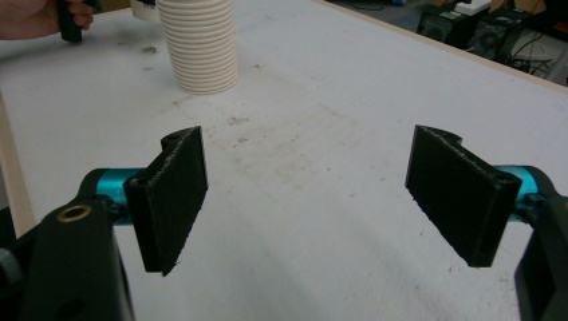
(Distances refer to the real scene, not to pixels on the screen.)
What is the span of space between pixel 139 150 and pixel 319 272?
7.29 inches

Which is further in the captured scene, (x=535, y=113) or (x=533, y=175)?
(x=535, y=113)

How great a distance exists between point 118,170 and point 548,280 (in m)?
0.110

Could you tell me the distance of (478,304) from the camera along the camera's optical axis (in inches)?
6.69

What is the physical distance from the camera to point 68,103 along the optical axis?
30.7cm

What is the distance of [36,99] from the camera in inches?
12.25

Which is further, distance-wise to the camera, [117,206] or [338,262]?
[338,262]

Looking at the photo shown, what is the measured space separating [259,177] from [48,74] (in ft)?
1.023

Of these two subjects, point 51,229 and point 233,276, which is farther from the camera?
point 233,276

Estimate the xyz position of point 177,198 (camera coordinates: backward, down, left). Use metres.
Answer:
(-0.087, 0.012, 0.032)

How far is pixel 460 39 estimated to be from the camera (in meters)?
1.467

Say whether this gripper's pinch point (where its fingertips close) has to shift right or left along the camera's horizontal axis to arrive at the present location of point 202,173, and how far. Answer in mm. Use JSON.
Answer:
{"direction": "left", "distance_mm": 41}

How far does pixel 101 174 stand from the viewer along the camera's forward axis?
3.31 inches

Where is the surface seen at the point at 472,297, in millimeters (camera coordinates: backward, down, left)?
(-173, 82, -113)

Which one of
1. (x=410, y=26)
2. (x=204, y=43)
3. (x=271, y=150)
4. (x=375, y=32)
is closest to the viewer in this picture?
(x=271, y=150)

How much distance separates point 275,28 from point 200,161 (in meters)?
0.410

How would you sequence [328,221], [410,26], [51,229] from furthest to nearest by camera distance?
[410,26], [328,221], [51,229]

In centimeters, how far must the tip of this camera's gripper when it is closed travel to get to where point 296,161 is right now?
13.9

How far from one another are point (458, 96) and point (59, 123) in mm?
424

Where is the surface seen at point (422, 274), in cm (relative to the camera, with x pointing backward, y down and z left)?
(-18.2, 7.2, -8.7)

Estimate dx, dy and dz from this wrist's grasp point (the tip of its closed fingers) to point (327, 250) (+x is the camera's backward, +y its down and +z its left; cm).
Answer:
(-8.0, 5.4, -2.0)

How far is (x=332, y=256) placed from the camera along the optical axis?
0.190 meters

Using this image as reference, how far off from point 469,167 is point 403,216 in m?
0.143

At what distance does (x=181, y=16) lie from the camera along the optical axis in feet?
0.886

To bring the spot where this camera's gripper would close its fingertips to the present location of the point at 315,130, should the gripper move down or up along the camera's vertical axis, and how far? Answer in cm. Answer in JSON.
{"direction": "up", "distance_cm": 3.5}

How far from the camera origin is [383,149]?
26.4 centimetres

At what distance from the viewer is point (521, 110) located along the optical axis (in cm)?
31.4
